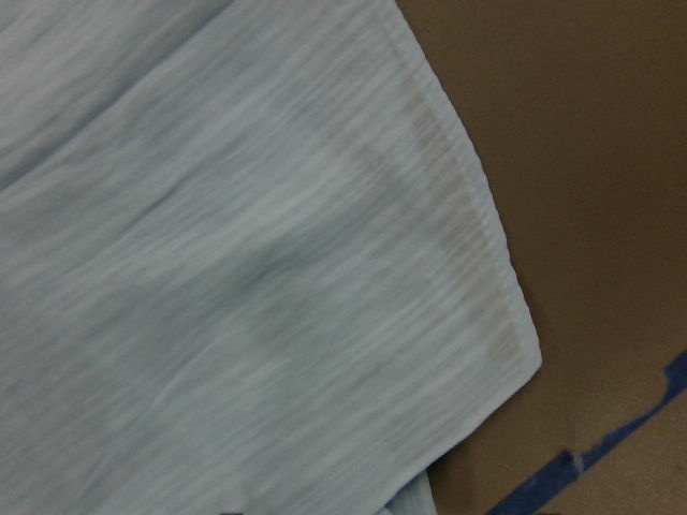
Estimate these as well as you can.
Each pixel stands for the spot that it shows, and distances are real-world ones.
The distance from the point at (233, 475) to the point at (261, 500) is 1.2 cm.
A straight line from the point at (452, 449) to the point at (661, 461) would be 7.0 cm long.
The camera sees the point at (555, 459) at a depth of 15.9 cm.
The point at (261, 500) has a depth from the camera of 15.3 cm.
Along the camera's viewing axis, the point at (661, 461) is 16.1 cm out.
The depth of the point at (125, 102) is 15.4 cm.
